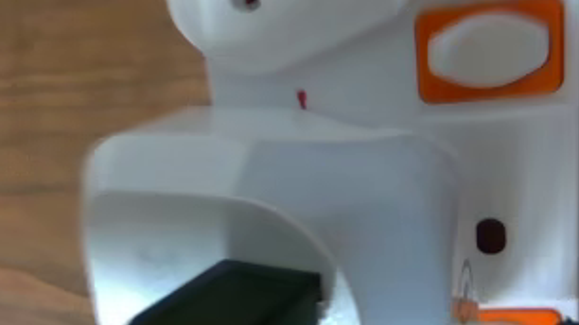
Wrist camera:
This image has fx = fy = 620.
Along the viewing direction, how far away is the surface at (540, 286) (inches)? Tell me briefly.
Approximately 4.5in.
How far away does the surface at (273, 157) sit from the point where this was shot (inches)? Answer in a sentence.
That's 3.7in.
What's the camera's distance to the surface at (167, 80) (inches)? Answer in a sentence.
I'd say 6.4in.
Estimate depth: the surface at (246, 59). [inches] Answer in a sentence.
It's 4.7in away.
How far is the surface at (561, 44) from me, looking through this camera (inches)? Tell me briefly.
Roughly 4.0in.
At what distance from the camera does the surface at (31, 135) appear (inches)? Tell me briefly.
Close to 7.6in.
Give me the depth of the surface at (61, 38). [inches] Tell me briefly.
About 6.9in.
